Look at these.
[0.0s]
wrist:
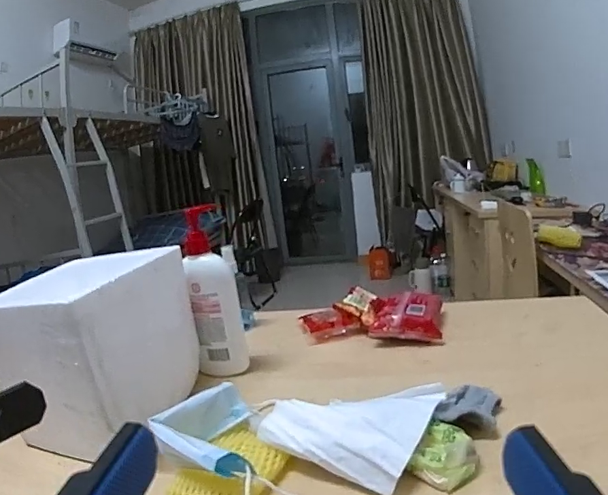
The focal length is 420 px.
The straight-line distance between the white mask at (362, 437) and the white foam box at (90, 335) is 0.22 m.
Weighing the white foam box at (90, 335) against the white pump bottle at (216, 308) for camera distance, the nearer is the white foam box.
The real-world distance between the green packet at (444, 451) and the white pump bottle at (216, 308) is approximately 0.29 m.
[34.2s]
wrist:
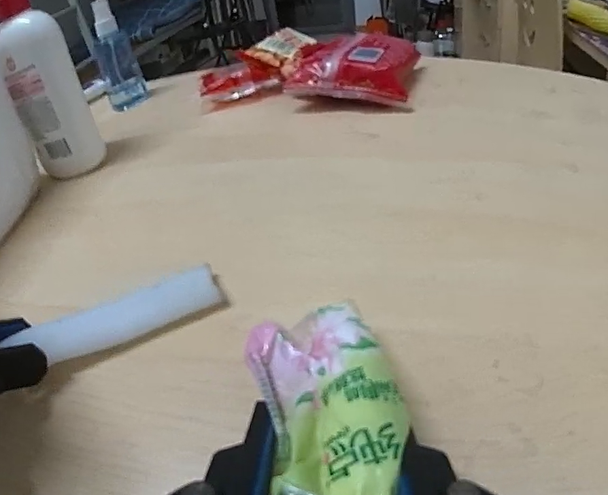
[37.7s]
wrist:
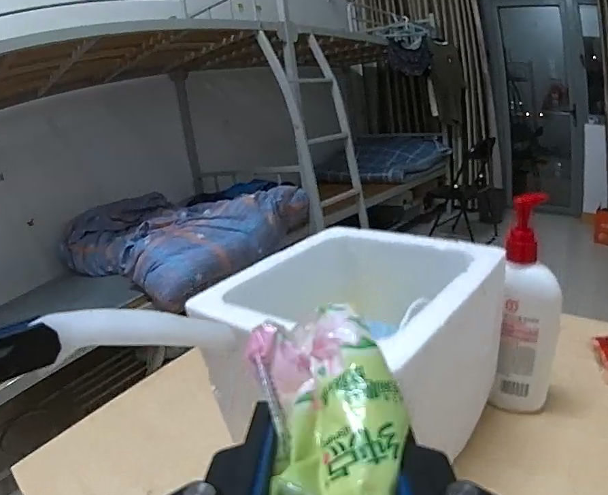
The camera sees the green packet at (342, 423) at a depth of 0.09 m.
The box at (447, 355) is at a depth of 0.22 m.
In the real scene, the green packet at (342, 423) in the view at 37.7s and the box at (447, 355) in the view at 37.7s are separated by 0.15 m, point to point.
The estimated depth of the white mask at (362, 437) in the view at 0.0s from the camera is 0.27 m.
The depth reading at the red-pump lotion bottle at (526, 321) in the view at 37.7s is 0.30 m.
